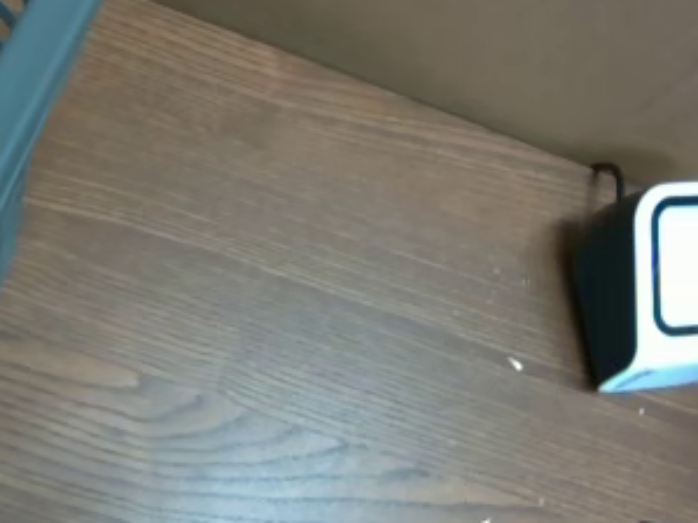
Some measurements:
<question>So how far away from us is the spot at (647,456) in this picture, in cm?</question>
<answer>53.6 cm</answer>
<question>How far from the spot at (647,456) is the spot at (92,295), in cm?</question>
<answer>37.9 cm</answer>
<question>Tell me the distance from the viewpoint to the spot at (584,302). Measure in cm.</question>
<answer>54.7 cm</answer>
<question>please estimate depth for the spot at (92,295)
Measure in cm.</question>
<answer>43.9 cm</answer>
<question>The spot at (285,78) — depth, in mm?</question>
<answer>541 mm</answer>
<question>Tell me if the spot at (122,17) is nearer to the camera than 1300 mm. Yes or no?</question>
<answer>yes</answer>
